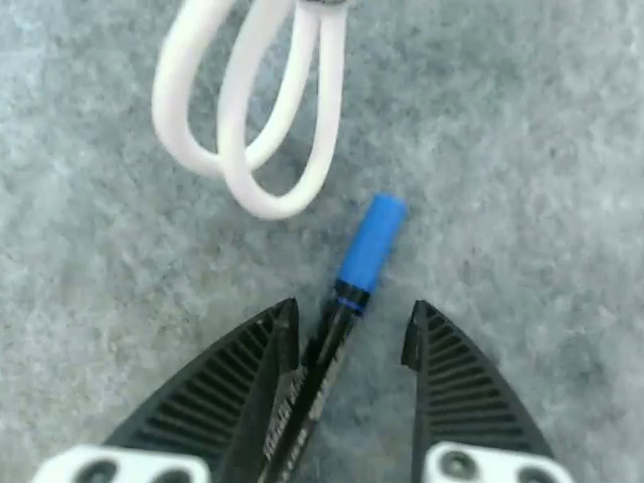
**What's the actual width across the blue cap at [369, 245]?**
About 0.4 inches

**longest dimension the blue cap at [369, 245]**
About 1.1 inches

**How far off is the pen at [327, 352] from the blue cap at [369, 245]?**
About 1.2 inches

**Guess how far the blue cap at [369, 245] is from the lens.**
About 4.9 inches

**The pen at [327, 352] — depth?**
About 4.7 inches

